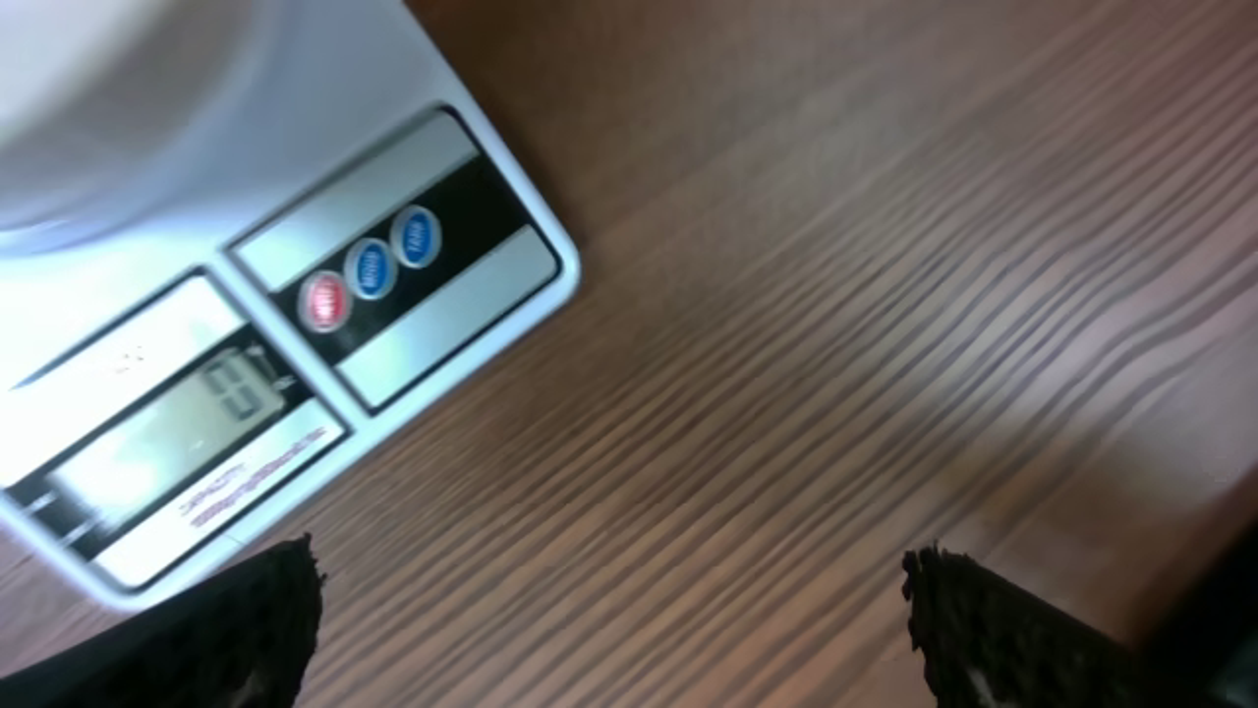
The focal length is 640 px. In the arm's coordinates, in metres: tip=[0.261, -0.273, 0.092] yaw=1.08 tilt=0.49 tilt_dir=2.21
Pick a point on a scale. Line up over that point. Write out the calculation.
Scale: at (425, 266)
Where the gripper would land: (552, 456)
Offset right in the image ≈ -0.036 m
Offset up in the image ≈ 0.056 m
Image right, in the arm's axes = (cos(yaw), sin(yaw)) = (cos(1.08), sin(1.08)) = (0.471, 0.882)
Image up, in the arm's axes = (-sin(yaw), cos(yaw)) = (-0.882, 0.471)
Move = offset right × image right + offset up × image up = -0.036 × (0.471, 0.882) + 0.056 × (-0.882, 0.471) = (-0.066, -0.005) m
New position = tip + move = (0.261, -0.273) + (-0.066, -0.005) = (0.195, -0.278) m
Length of the move = √((-0.066)² + (-0.005)²) = 0.066 m
Lined up before moving (within 0.02 m)? 0.066 ≥ 0.02, so no
